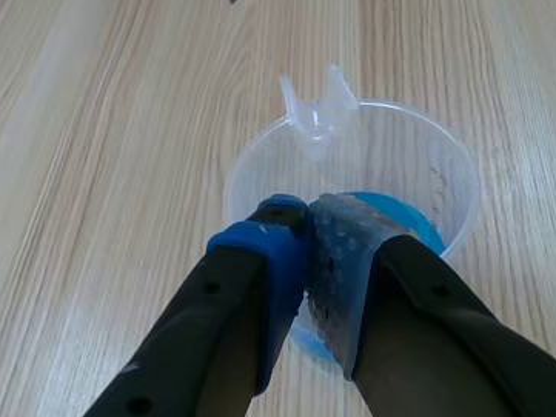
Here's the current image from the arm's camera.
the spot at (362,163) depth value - 26.9 cm
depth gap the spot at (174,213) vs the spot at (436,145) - 10.3 cm
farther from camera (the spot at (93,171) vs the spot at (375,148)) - The spot at (93,171)
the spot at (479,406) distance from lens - 7.4 cm
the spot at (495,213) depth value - 31.1 cm
